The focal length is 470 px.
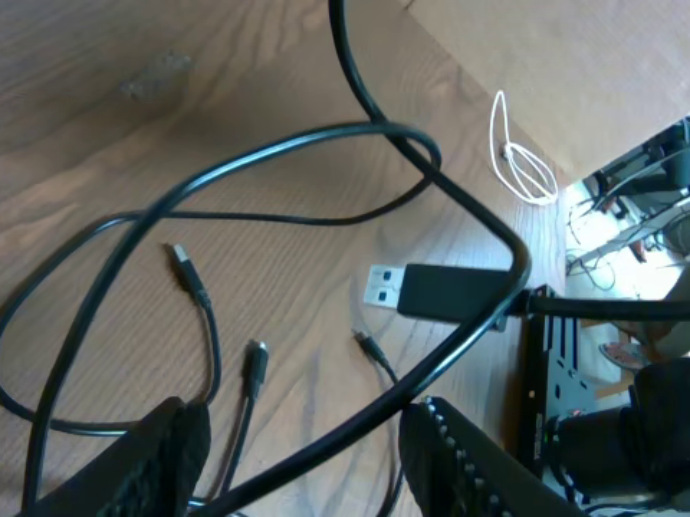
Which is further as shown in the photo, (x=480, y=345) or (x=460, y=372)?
(x=480, y=345)

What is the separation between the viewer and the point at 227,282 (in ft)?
1.020

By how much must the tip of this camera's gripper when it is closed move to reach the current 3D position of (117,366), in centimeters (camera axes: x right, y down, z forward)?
(-11.4, 2.5, 14.7)

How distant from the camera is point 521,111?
0.777 metres

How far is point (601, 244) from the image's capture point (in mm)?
3172

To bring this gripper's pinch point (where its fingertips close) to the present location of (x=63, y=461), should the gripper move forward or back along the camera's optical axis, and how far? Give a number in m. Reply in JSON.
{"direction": "forward", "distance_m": 0.114}

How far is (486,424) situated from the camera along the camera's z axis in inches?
15.96

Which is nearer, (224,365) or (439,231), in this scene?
(224,365)

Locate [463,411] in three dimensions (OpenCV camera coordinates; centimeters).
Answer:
(9.7, 12.7, 39.5)

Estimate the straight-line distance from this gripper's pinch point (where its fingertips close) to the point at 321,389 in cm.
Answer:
23.0

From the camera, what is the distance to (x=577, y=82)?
2.379ft

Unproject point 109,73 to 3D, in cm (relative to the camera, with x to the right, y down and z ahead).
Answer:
(-17.3, -13.6, 32.8)

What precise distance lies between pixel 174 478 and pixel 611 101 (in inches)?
32.23

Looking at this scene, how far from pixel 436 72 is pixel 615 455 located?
1.770 feet

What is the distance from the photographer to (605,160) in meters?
0.784

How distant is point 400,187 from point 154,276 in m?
0.287

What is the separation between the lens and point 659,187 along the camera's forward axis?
10.353ft

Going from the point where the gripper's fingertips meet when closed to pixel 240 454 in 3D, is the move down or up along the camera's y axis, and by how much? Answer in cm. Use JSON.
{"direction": "down", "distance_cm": 7.9}

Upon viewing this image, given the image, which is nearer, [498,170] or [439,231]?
[439,231]

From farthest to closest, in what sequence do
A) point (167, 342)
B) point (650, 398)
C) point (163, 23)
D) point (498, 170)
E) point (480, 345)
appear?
point (498, 170) > point (480, 345) > point (163, 23) > point (650, 398) > point (167, 342)

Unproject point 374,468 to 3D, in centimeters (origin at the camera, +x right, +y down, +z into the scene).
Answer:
(1.9, 14.2, 31.6)

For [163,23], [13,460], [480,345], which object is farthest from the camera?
[480,345]

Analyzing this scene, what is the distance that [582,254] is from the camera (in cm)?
293.5

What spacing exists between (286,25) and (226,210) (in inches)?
10.91

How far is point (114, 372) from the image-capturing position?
24.1 cm

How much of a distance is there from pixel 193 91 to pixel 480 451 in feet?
1.216

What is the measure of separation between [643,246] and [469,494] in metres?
3.971
